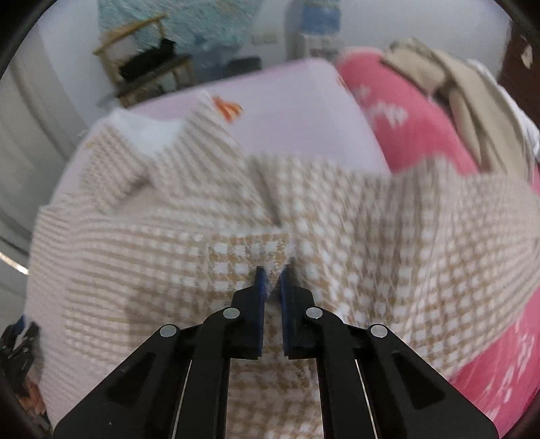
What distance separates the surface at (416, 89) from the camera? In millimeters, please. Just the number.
189

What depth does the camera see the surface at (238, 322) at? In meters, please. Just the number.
0.077

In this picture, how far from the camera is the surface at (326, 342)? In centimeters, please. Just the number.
6.4

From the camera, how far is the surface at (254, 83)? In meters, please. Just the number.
0.267

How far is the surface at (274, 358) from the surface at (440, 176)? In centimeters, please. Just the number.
14.9

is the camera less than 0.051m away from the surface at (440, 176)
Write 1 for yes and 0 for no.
0

